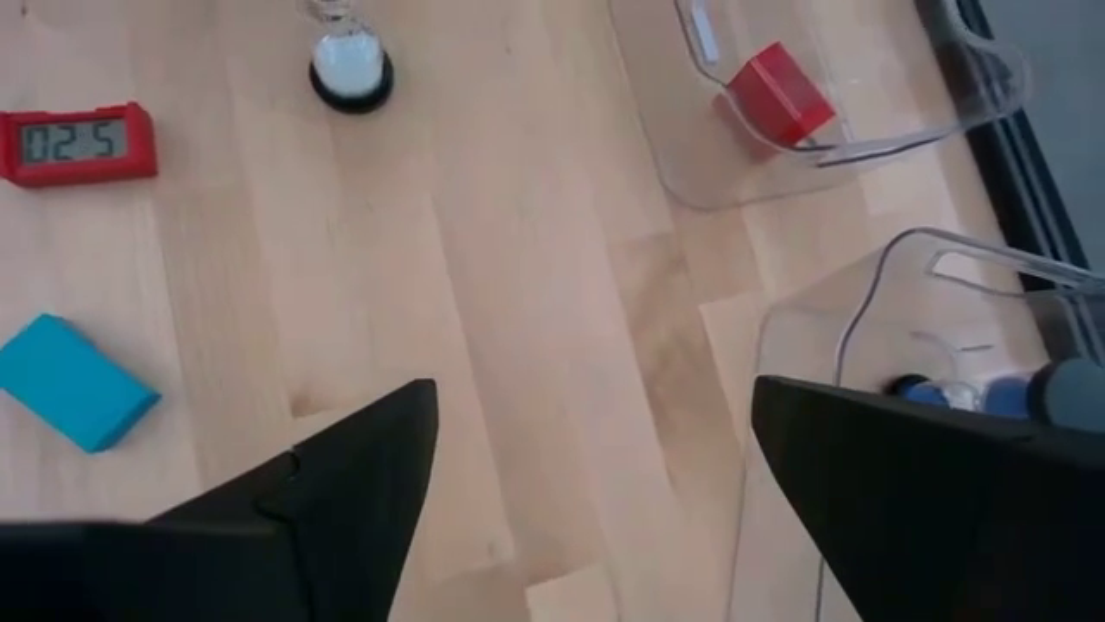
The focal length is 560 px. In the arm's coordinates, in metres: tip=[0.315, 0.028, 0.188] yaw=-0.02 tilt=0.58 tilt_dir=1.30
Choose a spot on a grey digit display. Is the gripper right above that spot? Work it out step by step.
Grey digit display: at (90, 139)
Where the gripper would land: (510, 418)
Gap right in the picture ≈ -0.217 m
Gap up in the picture ≈ 0.137 m
Picture right, in the arm's axes = (cos(yaw), sin(yaw)) = (cos(-0.02), sin(-0.02)) = (1.000, -0.020)
Picture up, in the arm's axes = (-sin(yaw), cos(yaw)) = (0.020, 1.000)
Move = gap right × picture right + gap up × picture up = -0.217 × (1.000, -0.020) + 0.137 × (0.020, 1.000) = (-0.214, 0.141) m
Target = tip + move = (0.315, 0.028) + (-0.214, 0.141) = (0.101, 0.169) m
Length of the move = √((-0.214)² + 0.141²) = 0.256 m
Lined up (within 0.02 m)? 0.256 ≥ 0.02, so no
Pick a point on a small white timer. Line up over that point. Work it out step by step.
Small white timer: at (351, 63)
Where the gripper would land: (510, 418)
Gap right in the picture ≈ -0.092 m
Gap up in the picture ≈ 0.187 m
Picture right, in the arm's axes = (cos(yaw), sin(yaw)) = (cos(-0.02), sin(-0.02)) = (1.000, -0.020)
Picture up, in the arm's axes = (-sin(yaw), cos(yaw)) = (0.020, 1.000)
Move = gap right × picture right + gap up × picture up = -0.092 × (1.000, -0.020) + 0.187 × (0.020, 1.000) = (-0.088, 0.189) m
Target = tip + move = (0.315, 0.028) + (-0.088, 0.189) = (0.227, 0.217) m
Length of the move = √((-0.088)² + 0.189²) = 0.208 m
Lined up before moving (within 0.02 m)? 0.208 ≥ 0.02, so no
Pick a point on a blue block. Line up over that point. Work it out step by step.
Blue block: at (59, 377)
Where the gripper would land: (510, 418)
Gap right in the picture ≈ -0.210 m
Gap up in the picture ≈ 0.017 m
Picture right, in the arm's axes = (cos(yaw), sin(yaw)) = (cos(-0.02), sin(-0.02)) = (1.000, -0.020)
Picture up, in the arm's axes = (-sin(yaw), cos(yaw)) = (0.020, 1.000)
Move = gap right × picture right + gap up × picture up = -0.210 × (1.000, -0.020) + 0.017 × (0.020, 1.000) = (-0.210, 0.021) m
Target = tip + move = (0.315, 0.028) + (-0.210, 0.021) = (0.105, 0.049) m
Length of the move = √((-0.210)² + 0.021²) = 0.211 m
Lined up before moving (within 0.02 m)? 0.211 ≥ 0.02, so no
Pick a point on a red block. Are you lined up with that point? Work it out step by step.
Red block: at (784, 104)
Where the gripper would land: (510, 418)
Gap right in the picture ≈ 0.150 m
Gap up in the picture ≈ 0.176 m
Picture right, in the arm's axes = (cos(yaw), sin(yaw)) = (cos(-0.02), sin(-0.02)) = (1.000, -0.020)
Picture up, in the arm's axes = (-sin(yaw), cos(yaw)) = (0.020, 1.000)
Move = gap right × picture right + gap up × picture up = 0.150 × (1.000, -0.020) + 0.176 × (0.020, 1.000) = (0.154, 0.173) m
Target = tip + move = (0.315, 0.028) + (0.154, 0.173) = (0.469, 0.201) m
Length of the move = √(0.154² + 0.173²) = 0.232 m
Lined up (within 0.02 m)? 0.232 ≥ 0.02, so no
